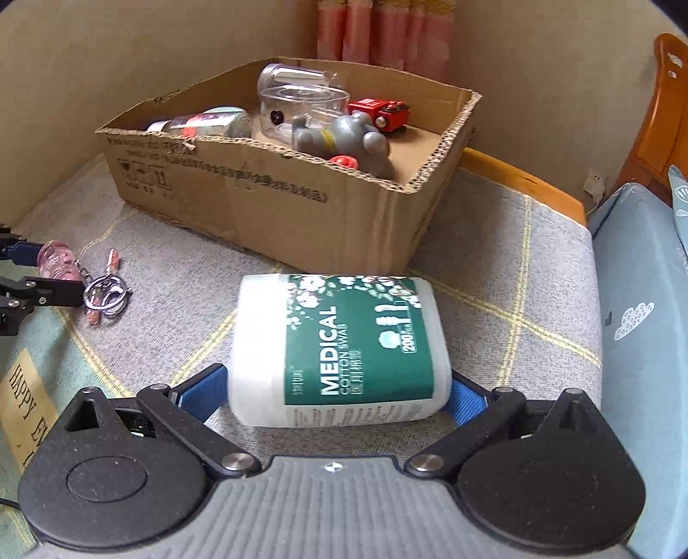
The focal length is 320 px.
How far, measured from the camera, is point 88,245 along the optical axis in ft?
0.671

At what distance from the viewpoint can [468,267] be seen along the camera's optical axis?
199 mm

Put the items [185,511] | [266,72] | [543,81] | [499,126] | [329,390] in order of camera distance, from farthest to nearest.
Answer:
[499,126] → [543,81] → [266,72] → [329,390] → [185,511]

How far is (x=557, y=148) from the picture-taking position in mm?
886

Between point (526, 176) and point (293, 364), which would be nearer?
point (293, 364)

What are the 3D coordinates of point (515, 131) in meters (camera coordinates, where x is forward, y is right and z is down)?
(0.950, 0.688, -0.613)

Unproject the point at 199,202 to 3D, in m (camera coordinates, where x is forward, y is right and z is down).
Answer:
(0.181, -0.082, -0.057)

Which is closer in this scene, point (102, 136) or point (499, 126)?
point (102, 136)

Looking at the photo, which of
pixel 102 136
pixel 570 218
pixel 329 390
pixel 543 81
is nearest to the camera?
pixel 329 390

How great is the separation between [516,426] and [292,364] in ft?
0.252

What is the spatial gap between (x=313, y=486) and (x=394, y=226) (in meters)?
0.104

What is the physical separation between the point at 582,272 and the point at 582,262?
0.047 feet

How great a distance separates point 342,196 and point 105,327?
0.161m

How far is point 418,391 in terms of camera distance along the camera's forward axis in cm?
11.0

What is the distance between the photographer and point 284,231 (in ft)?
0.537

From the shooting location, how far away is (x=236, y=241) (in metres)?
0.194

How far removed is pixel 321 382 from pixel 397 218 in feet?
0.229

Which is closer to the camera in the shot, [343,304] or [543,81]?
[343,304]

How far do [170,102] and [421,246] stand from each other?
0.838 feet

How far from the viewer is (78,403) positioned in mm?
67

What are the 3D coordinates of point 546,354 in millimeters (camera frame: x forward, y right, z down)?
(159, 129, 36)

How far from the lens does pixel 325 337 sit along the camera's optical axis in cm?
11.7

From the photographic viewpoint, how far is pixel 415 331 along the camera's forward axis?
0.394 feet
